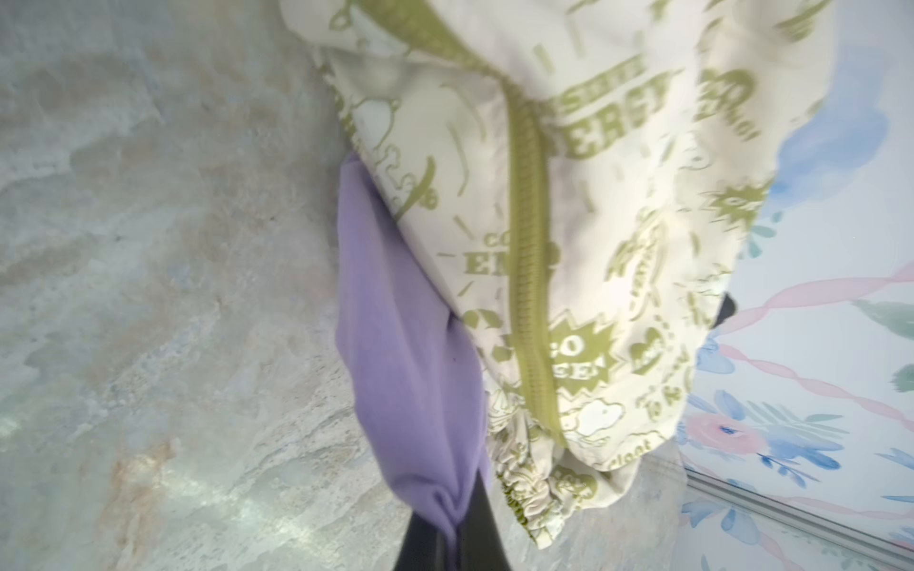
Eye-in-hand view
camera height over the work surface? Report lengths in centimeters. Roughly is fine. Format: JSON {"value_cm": 18}
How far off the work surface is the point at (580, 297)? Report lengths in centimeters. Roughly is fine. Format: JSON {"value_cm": 12}
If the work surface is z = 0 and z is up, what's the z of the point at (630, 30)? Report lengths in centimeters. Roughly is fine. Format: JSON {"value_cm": 15}
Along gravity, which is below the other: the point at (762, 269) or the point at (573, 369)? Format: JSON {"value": "point at (573, 369)"}
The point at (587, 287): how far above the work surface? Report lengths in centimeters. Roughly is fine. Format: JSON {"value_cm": 12}
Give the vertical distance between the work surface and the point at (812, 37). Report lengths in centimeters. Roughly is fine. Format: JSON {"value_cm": 17}
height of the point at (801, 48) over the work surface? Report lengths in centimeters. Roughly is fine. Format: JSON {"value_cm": 17}
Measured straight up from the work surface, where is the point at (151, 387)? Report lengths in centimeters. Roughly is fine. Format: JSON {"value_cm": 0}
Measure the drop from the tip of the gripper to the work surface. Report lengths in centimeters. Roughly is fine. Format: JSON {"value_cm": 11}
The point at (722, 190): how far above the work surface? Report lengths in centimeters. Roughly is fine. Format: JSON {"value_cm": 14}
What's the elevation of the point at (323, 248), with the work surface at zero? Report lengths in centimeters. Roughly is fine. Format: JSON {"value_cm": 0}
